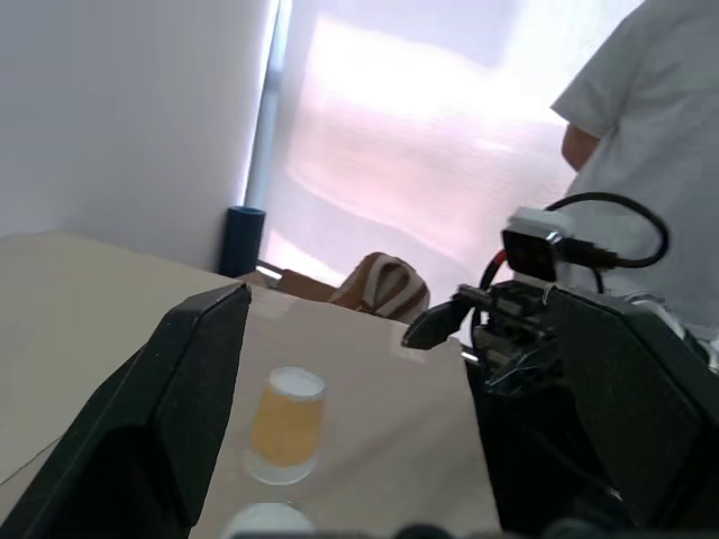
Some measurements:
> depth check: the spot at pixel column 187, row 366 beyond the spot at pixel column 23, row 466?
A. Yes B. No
B
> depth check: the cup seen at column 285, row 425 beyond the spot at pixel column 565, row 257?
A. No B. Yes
B
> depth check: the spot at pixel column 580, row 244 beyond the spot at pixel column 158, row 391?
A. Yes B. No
A
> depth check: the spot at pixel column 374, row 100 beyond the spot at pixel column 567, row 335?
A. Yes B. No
A
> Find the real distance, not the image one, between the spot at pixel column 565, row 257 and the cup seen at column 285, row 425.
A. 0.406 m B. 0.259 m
B
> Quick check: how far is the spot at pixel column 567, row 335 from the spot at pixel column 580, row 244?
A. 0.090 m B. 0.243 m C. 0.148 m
B
